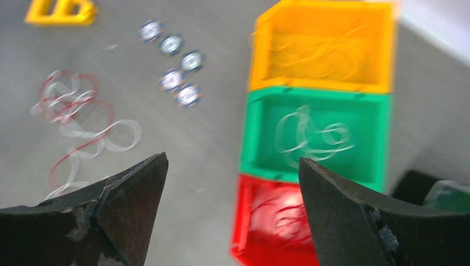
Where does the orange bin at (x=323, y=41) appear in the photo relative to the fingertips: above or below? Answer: above
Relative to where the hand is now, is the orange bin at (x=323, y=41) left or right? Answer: right
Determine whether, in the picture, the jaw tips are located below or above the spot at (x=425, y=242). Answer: above
